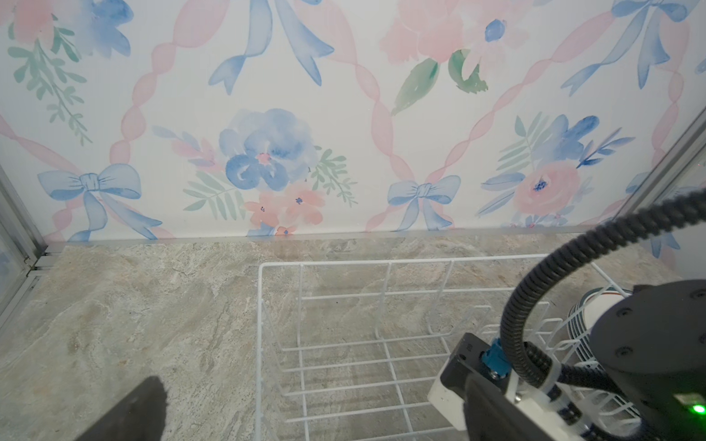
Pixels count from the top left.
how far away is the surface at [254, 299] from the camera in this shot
That's 17 in.

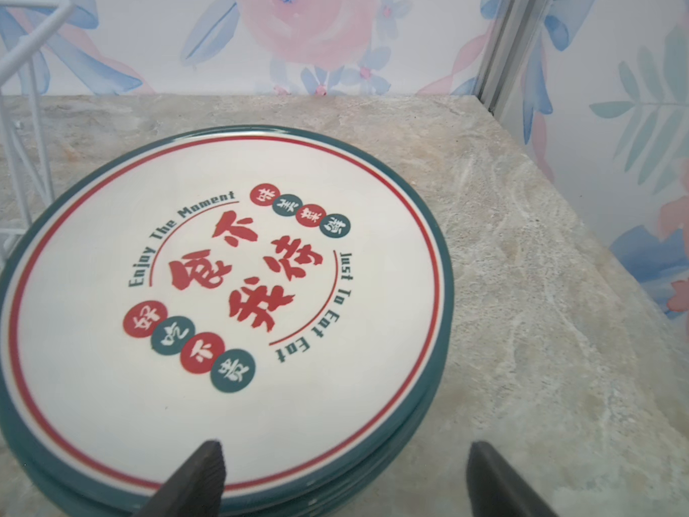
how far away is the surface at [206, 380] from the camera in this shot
That's 5 in.

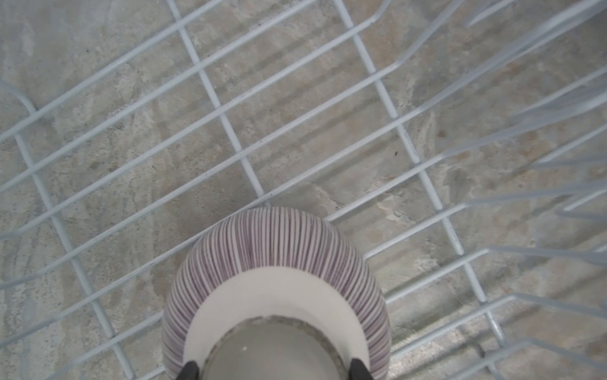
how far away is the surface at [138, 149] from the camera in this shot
That's 7 in.

